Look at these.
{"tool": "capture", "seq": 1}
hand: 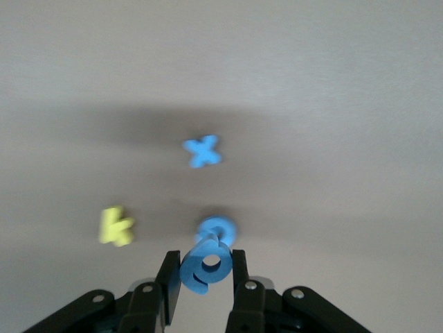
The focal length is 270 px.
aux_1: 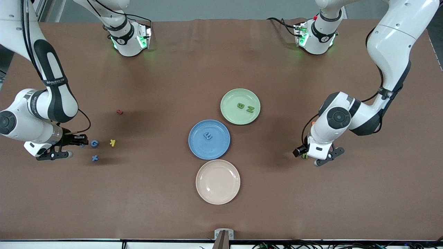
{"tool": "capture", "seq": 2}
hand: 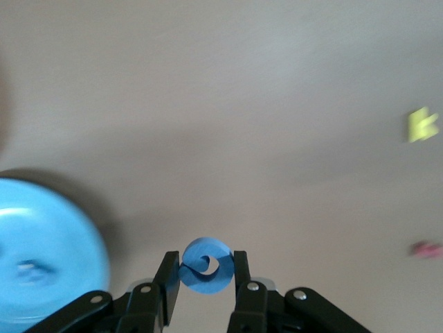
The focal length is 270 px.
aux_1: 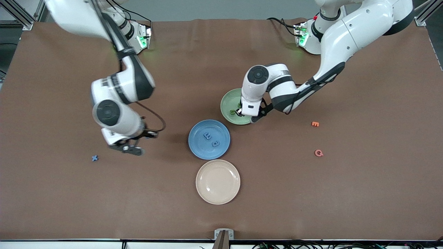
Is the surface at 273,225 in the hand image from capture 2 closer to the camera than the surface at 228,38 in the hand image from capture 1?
No.
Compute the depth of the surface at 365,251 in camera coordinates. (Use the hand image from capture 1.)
24.1 cm.
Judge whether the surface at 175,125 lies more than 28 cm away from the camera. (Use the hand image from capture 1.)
No.
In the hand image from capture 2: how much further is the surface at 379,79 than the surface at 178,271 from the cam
14.0 cm.
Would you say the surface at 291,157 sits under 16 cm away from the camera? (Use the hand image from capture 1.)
No.
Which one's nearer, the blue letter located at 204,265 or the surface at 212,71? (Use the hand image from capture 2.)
The blue letter located at 204,265.
